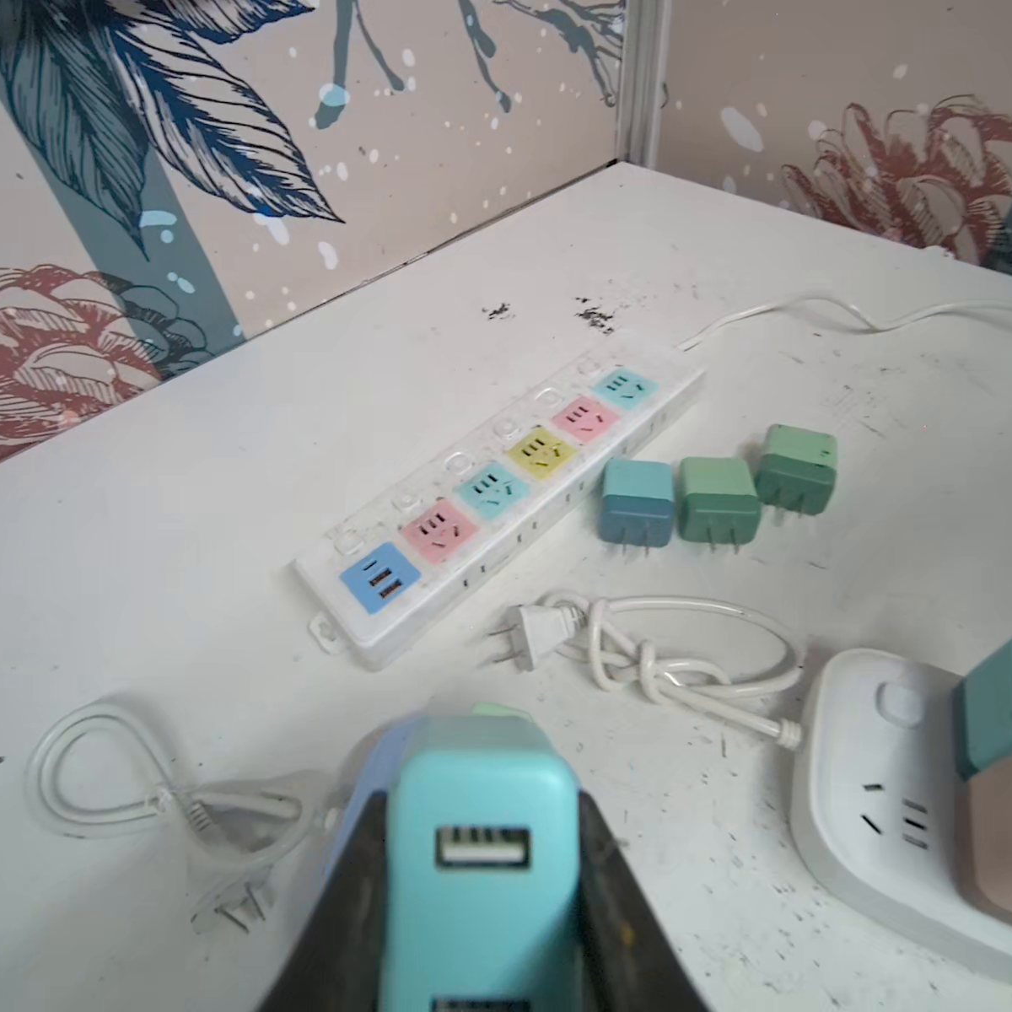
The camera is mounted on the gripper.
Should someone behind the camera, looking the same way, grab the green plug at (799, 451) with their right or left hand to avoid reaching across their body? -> right
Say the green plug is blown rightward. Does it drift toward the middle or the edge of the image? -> the edge
